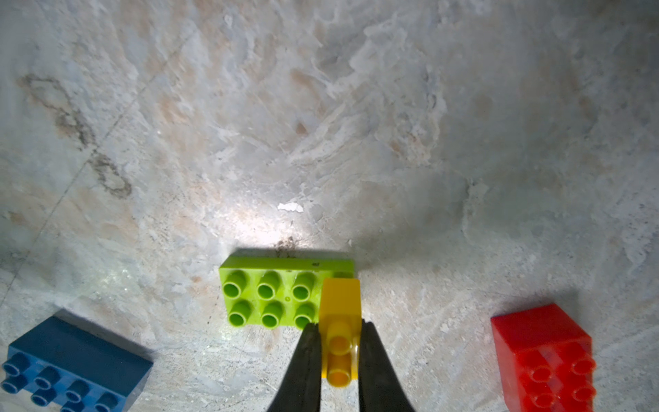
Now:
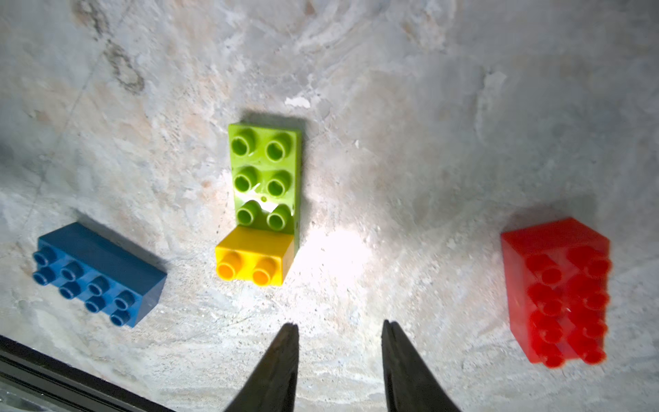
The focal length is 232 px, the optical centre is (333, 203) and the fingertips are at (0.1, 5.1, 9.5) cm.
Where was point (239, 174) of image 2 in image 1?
[228, 282]
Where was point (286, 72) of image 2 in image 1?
[279, 181]
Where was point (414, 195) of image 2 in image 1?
[407, 286]
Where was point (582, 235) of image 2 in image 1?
[566, 331]
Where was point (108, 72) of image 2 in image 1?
[92, 179]
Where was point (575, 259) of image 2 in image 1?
[562, 353]
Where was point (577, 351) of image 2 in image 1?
out of view
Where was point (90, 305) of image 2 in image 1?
[67, 411]
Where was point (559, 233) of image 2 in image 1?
[545, 326]
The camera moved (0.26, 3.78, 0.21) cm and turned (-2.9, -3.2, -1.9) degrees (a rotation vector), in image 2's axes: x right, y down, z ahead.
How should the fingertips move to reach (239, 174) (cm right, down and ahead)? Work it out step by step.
Match in image 1: (228, 282)
Lens distortion: small, but non-square pixels can throw off triangulation
Depth by eye ≈ 10.5 cm
Right of the camera = (x - centre x) * depth / focal length = (239 - 333) * 10.5 / 232 = -4.3 cm
Down from the camera = (y - centre y) * depth / focal length = (174 - 203) * 10.5 / 232 = -1.3 cm
From the fingertips = (right, down, depth) - fingertips = (-4.3, -1.3, 10.5) - (0.1, 5.1, 9.5) = (-4.4, -6.4, 1.0) cm
Would closing now pinch that exact spot? no
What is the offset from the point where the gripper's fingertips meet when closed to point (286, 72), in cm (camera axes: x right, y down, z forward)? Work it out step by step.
Match in image 1: (279, 181)
Lens distortion: small
Without the rotation = (279, 181) rotated by (2.9, 3.2, 1.9) degrees = (293, 168)
Disparity in y = 168 - 72 = 96 px
Pixels from centre = 168 - 203 = -35 px
Depth = (focal length * move down - pixels from centre * move ahead) / disparity = (232 * 3.78 - (-35) * 0.21) / 96 = (876.96 - (-7.35)) / 96 = 884.31 / 96 = 9.2 cm
Right of the camera ≈ -1.9 cm
Down from the camera ≈ -4.9 cm
From the fingertips = (right, down, depth) - fingertips = (-1.9, -4.9, 9.2) - (0.1, 5.1, 9.5) = (-2.0, -10.0, -0.3) cm
Would closing now pinch that exact spot? no
